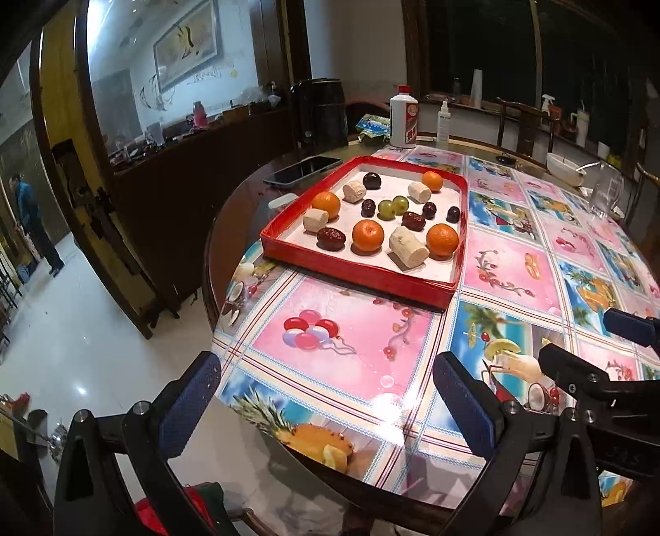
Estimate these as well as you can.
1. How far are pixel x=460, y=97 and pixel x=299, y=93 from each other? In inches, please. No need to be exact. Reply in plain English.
Just about 55 inches.
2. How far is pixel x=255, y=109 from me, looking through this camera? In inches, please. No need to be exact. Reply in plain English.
It's roughly 50 inches from the lens.
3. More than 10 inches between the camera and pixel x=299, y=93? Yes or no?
Yes.
